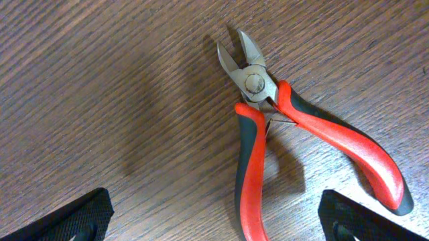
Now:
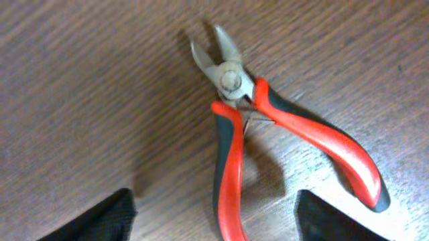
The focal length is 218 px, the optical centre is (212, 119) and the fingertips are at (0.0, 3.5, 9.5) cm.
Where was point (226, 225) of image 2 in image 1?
[247, 223]
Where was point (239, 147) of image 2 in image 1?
[262, 148]
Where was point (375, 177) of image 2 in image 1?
[397, 180]
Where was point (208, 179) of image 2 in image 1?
[230, 178]
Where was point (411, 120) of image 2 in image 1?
out of view
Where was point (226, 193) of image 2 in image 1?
[247, 192]
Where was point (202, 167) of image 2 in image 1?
[224, 165]
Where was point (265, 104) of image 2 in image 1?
[288, 106]
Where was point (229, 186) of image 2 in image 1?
[251, 185]
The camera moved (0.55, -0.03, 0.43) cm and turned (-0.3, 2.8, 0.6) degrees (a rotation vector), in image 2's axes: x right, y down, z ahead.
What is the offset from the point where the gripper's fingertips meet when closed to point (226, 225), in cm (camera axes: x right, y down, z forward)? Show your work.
Same point in image 1: (247, 223)
Lens distortion: small
With the camera's turn undone = (247, 223) rotated by (0.3, -2.8, -0.6) degrees = (237, 221)
Shift in x = 237 − 226 = 11 px
Pixels from centre = 237 − 212 = 25 px
Depth = (focal length × move right − pixels from centre × move ahead) / shift = (218 × 0.55 − 25 × 0.43) / 11 = (119.9 − 10.75) / 11 = 109.15 / 11 = 9.9 cm
Right of the camera = (x − centre x) × depth / focal length = (226 − 212) × 9.9 / 218 = 0.6 cm
Down from the camera = (y − centre y) × depth / focal length = (225 − 119) × 9.9 / 218 = 4.8 cm
Offset = (right, down, depth) − fingertips = (0.6, 4.8, 9.9) − (0.0, 3.5, 9.5) = (0.6, 1.3, 0.4) cm
Between the fingers? maybe
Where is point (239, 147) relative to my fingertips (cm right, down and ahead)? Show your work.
Same point in image 1: (262, 148)
Lens distortion: small
With the camera's turn undone = (262, 148) rotated by (0.3, -2.8, -0.6) degrees = (251, 146)
Shift in x = 251 − 239 = 12 px
Pixels from centre = 251 − 212 = 39 px
Depth = (focal length × move right − pixels from centre × move ahead) / shift = (218 × 0.55 − 39 × 0.43) / 12 = (119.9 − 16.77) / 12 = 103.13 / 12 = 8.6 cm
Right of the camera = (x − centre x) × depth / focal length = (239 − 212) × 8.6 / 218 = 1.1 cm
Down from the camera = (y − centre y) × depth / focal length = (147 − 119) × 8.6 / 218 = 1.1 cm
Offset = (right, down, depth) − fingertips = (1.1, 1.1, 8.6) − (0.0, 3.5, 9.5) = (1.1, -2.4, -0.9) cm
Between the fingers? no
